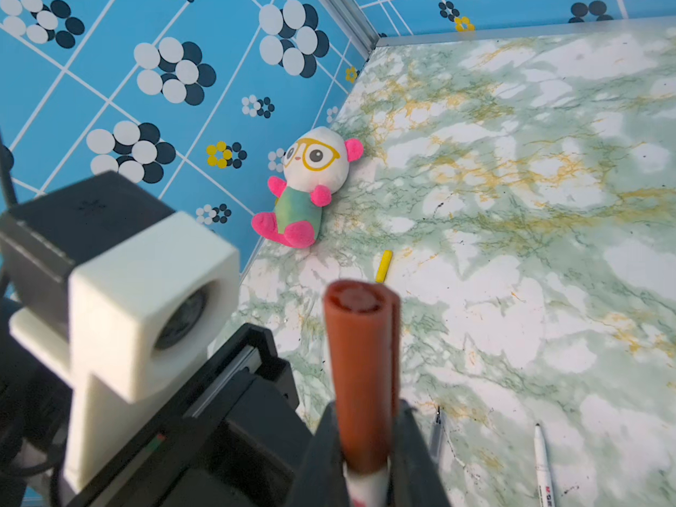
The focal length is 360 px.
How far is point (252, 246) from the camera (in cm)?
74.8
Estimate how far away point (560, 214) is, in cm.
36.6
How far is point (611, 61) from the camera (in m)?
0.40
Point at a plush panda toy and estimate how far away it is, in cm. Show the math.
Position in the image: (321, 153)
Edge pixels: (275, 241), (334, 132)
Span in the image = √((334 - 275)² + (241 - 132)²) = 124 px
Real span ≈ 18.6 cm
Depth = focal length × real span / span in the image = 360 × 18.6 / 124 = 54.0 cm
